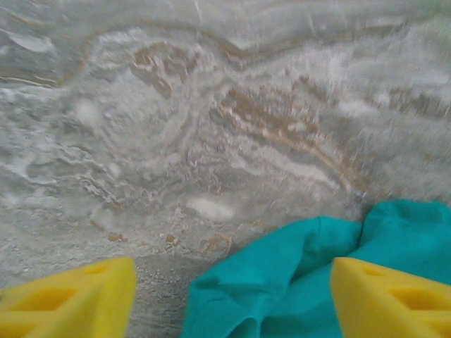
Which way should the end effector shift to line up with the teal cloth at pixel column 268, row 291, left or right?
right

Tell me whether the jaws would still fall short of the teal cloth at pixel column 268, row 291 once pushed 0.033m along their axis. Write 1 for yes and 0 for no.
1

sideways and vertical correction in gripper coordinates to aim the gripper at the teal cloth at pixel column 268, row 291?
right by 0.021m and down by 0.060m

